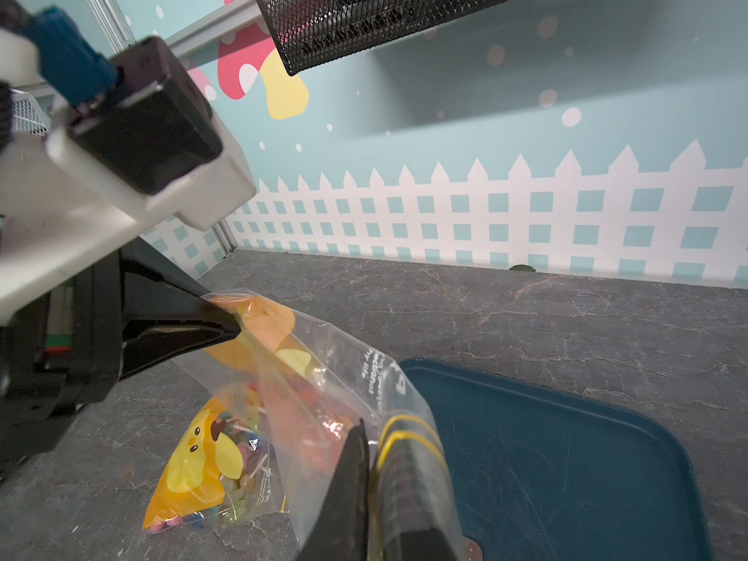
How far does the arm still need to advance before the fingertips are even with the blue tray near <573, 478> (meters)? Approx. 0.106 meters
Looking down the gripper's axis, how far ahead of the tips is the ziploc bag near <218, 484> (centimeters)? Approx. 12.7 centimeters
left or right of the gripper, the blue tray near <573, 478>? Right
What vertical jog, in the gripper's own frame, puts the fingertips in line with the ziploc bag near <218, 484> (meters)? Down 0.227 meters
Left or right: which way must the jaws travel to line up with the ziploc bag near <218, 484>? Left
